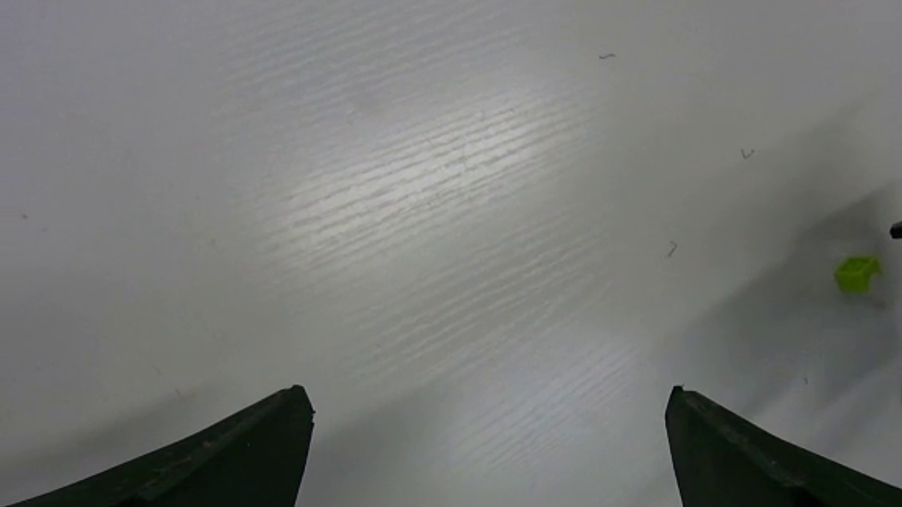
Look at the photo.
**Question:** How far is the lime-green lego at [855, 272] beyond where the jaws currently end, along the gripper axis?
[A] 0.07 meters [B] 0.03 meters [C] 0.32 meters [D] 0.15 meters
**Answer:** [D]

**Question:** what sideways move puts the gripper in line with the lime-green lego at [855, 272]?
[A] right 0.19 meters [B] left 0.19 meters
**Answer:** [A]

